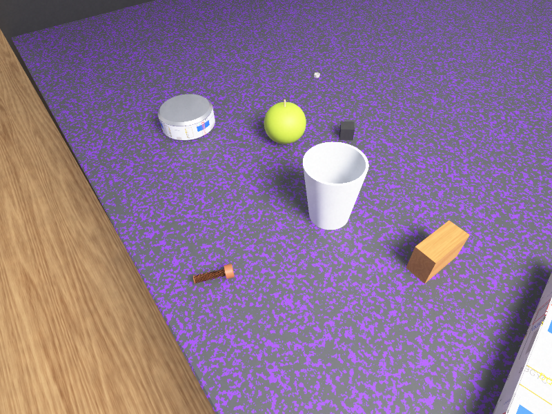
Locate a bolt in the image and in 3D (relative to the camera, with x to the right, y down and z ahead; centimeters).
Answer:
[215,274], at (-6.6, 7.3, 40.0)

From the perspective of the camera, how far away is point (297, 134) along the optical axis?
53.3cm

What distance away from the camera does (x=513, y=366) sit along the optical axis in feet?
1.10

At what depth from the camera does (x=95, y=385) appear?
44.08 inches

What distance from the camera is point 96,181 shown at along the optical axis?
517 millimetres

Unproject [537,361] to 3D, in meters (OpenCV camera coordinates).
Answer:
(0.220, 0.130, 0.309)

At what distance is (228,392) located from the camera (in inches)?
13.03

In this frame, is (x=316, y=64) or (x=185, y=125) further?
(x=316, y=64)

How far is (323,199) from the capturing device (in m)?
0.40

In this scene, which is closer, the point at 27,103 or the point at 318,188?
the point at 318,188

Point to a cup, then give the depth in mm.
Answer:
(333,169), 446 mm

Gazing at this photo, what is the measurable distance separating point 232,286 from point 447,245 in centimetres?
23.1

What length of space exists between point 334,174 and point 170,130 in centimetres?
26.6

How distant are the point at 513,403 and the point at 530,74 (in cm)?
62.5

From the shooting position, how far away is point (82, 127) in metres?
0.60

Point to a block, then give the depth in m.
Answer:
[437, 251], 0.377 m

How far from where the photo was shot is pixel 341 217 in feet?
1.42

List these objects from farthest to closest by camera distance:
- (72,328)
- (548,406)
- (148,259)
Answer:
(72,328) → (148,259) → (548,406)

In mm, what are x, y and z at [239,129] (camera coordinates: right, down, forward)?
(-58, -124, 590)

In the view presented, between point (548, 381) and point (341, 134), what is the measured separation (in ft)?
1.25
